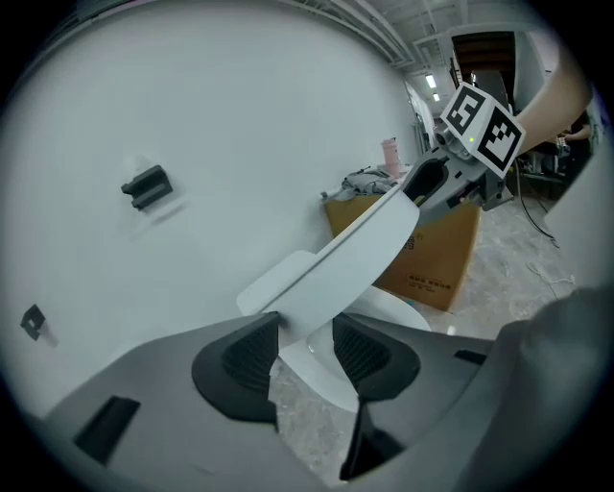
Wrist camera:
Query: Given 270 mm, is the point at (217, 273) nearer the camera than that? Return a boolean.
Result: false
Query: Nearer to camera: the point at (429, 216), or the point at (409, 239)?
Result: the point at (429, 216)
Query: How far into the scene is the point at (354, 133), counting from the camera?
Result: 1026 mm
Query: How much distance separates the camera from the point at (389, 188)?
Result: 603 mm
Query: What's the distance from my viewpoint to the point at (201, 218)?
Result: 549 mm
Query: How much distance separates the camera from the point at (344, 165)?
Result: 1013 mm
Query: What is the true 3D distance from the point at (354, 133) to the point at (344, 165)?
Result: 367 mm
